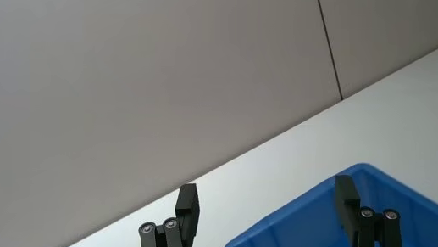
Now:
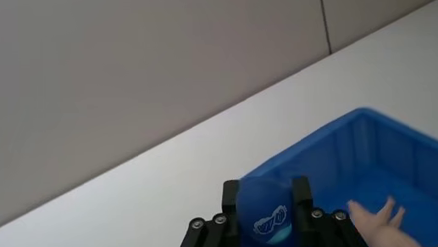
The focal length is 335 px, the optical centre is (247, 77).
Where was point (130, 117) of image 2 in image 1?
[143, 166]
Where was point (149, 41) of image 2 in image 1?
[161, 93]
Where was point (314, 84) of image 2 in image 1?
[323, 132]
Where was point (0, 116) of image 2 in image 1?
[22, 167]
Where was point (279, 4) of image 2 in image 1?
[287, 54]
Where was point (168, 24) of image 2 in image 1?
[179, 77]
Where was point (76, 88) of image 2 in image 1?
[92, 139]
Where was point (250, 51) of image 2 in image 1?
[259, 99]
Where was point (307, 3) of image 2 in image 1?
[316, 51]
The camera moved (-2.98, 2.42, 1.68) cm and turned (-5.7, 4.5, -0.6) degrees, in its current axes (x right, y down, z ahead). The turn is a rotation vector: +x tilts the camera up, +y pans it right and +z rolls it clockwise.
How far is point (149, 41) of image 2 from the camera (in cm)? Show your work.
Match in image 1: (161, 93)
Lens distortion: small
Corrected for the turn = (161, 93) rotated by (5.7, -4.5, 0.6) degrees = (132, 59)
Disparity in y = 59 - 41 = 18 px
Pixels from centre = 59 - 77 = -18 px
Depth = (focal length · move down - pixels from centre · move ahead) / disparity = (335 · 2.42 - (-18) · 1.68) / 18 = (810.7 - (-30.24)) / 18 = 840.94 / 18 = 46.7 cm
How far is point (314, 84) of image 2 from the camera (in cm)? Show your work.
Match in image 1: (323, 132)
Lens distortion: small
Corrected for the turn = (323, 132) rotated by (5.7, -4.5, 0.6) degrees = (295, 98)
Disparity in x = 295 - 314 = -19 px
Pixels from centre = 295 - 247 = 48 px
Depth = (focal length · move right - pixels from centre · move ahead) / disparity = (335 · (-2.98) - 48 · 1.68) / (-19) = (-998.3 - 80.64) / (-19) = -1078.94 / (-19) = 56.8 cm
